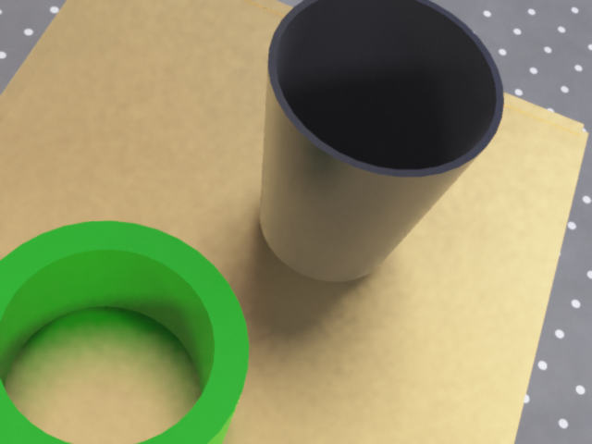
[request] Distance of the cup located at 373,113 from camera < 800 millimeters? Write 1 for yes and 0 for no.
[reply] 1
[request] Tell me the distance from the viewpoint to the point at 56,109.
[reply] It's 463 millimeters away.
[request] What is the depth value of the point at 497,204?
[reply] The depth is 482 millimeters.
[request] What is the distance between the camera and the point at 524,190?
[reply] Its depth is about 490 millimeters.
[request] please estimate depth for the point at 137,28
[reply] It's roughly 496 millimeters from the lens.
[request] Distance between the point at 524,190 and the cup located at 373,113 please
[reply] I get 95 millimeters.
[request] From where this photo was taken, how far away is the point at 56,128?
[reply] Maybe 458 millimeters.
